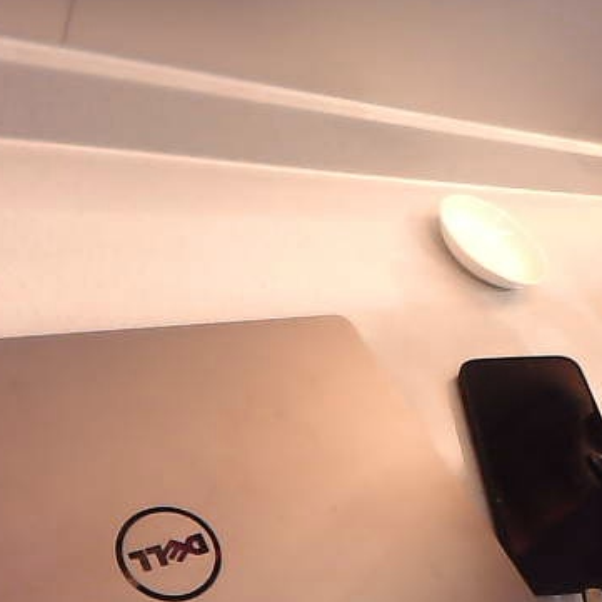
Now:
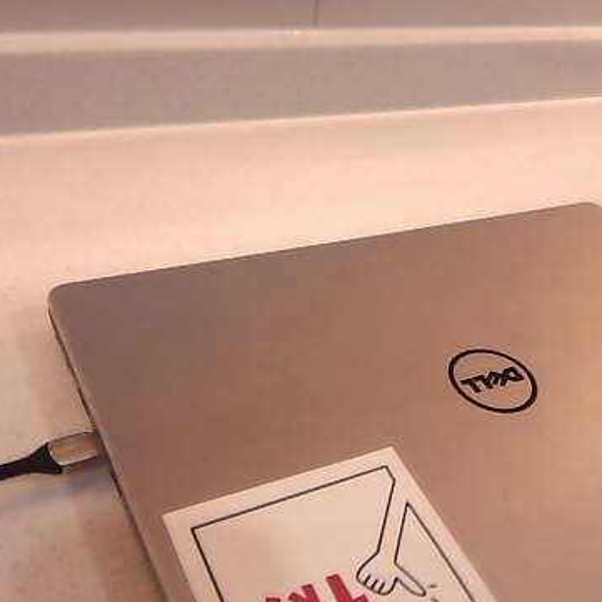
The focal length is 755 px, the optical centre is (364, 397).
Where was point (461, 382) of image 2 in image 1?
[129, 555]
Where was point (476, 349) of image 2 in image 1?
[161, 507]
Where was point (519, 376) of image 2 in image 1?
[204, 547]
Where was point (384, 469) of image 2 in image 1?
out of view
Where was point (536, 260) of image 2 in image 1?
[262, 387]
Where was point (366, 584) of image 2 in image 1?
out of view
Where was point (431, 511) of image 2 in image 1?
out of view
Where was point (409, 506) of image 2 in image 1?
out of view
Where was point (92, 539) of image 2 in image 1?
out of view
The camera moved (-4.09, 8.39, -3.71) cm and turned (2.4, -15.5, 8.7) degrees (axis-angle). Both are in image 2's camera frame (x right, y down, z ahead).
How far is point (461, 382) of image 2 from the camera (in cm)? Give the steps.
Match in image 1: (129, 555)
Lens distortion: small
Without the rotation = (129, 555) rotated by (-2.4, 15.5, -8.7) degrees = (366, 599)
Shift in y = 599 − 382 = 217 px
Pixels from centre = 599 − 397 = 202 px
Depth = (focal length × move down − pixels from centre × move ahead) / shift = (755 × 8.39 − 202 × (-3.71)) / 217 = (6334.45 − (-749.42)) / 217 = 7083.87 / 217 = 32.6 cm
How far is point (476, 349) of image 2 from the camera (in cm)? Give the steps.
Match in image 1: (161, 507)
Lens distortion: small
Without the rotation = (161, 507) rotated by (-2.4, 15.5, -8.7) degrees = (389, 549)
Shift in y = 549 − 349 = 200 px
Pixels from centre = 549 − 397 = 152 px
Depth = (focal length × move down − pixels from centre × move ahead) / shift = (755 × 8.39 − 152 × (-3.71)) / 200 = (6334.45 − (-563.92)) / 200 = 6898.37 / 200 = 34.5 cm
